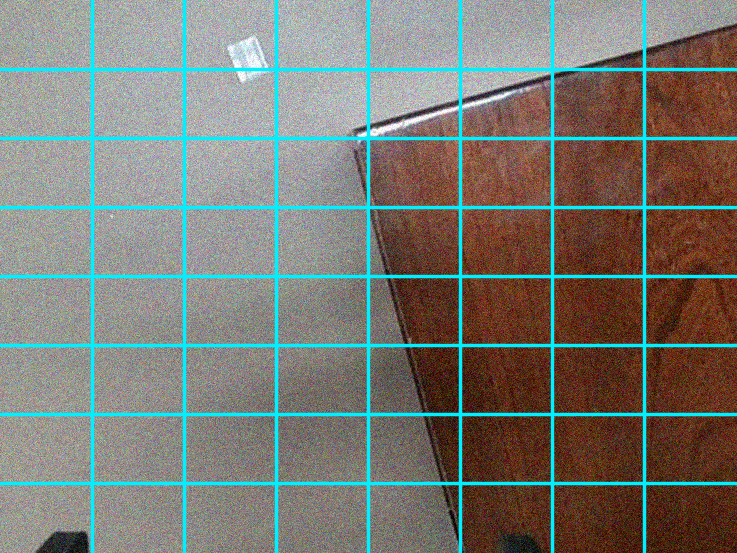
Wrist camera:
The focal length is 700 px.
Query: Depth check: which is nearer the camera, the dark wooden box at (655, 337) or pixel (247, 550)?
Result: dark wooden box at (655, 337)
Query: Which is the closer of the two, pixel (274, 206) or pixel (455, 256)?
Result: pixel (455, 256)
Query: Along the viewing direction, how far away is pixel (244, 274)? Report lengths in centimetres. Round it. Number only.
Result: 55
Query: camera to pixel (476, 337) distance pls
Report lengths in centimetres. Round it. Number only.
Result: 36
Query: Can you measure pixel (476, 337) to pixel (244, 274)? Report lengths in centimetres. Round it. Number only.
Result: 25
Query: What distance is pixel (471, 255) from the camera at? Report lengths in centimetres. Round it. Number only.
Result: 35
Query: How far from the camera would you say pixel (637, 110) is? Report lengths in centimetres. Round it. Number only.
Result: 35
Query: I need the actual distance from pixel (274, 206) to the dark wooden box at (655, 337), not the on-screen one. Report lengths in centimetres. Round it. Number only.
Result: 30
